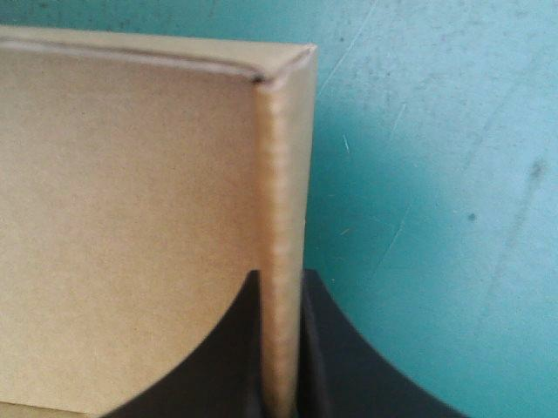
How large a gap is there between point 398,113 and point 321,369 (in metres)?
0.182

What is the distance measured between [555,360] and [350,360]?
0.662 feet

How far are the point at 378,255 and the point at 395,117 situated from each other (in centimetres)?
7.6

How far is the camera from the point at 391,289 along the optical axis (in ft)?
0.791

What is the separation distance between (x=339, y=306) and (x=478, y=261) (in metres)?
0.079

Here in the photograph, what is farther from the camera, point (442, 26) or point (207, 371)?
point (442, 26)

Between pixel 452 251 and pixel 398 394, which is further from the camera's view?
pixel 452 251

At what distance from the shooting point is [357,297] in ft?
0.809

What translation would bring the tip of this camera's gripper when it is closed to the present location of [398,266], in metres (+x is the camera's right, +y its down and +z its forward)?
(0.065, 0.011, 0.116)

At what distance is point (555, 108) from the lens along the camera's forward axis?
21.1 cm

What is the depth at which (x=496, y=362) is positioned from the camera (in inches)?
9.01

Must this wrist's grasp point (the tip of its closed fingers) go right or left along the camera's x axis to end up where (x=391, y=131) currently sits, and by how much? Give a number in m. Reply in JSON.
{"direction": "right", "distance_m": 0.060}

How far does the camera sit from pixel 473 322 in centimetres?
23.1

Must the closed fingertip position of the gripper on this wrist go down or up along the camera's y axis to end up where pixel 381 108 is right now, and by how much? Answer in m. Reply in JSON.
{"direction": "up", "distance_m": 0.076}

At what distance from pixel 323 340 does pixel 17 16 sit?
0.313 metres

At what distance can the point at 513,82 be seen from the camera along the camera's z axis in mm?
215

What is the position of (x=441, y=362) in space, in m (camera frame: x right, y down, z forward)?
(0.089, 0.095, 0.237)

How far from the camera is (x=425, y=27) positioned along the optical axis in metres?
0.223

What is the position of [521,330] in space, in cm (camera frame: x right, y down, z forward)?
(12.6, 7.3, 22.4)

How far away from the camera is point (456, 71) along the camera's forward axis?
0.727 feet

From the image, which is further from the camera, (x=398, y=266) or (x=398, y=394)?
(x=398, y=266)

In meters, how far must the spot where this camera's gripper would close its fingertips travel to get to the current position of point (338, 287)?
0.134

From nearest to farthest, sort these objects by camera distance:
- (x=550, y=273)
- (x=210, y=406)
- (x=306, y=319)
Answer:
(x=210, y=406) → (x=306, y=319) → (x=550, y=273)

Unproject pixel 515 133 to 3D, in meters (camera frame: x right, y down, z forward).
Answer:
(0.119, -0.028, 0.217)

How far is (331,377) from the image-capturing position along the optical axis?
0.070 m

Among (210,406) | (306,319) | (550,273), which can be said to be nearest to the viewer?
(210,406)

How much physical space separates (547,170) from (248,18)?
178mm
